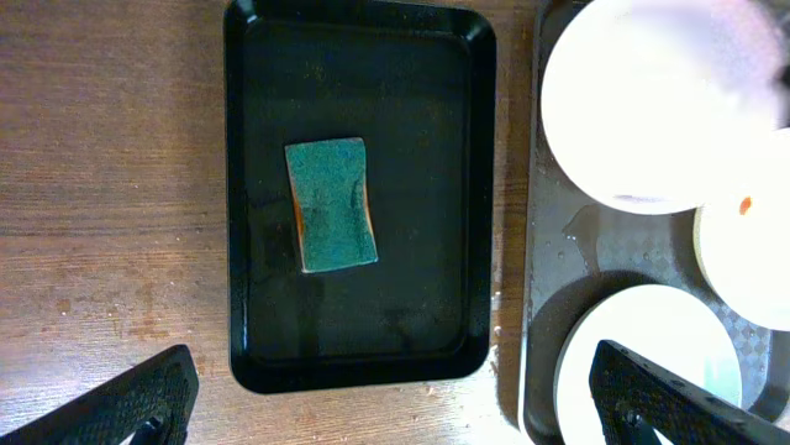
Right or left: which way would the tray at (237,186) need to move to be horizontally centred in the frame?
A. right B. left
A
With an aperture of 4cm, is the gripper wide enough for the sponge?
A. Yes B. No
B
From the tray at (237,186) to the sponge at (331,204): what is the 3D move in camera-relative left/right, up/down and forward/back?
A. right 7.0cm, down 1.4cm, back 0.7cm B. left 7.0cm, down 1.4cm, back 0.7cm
A
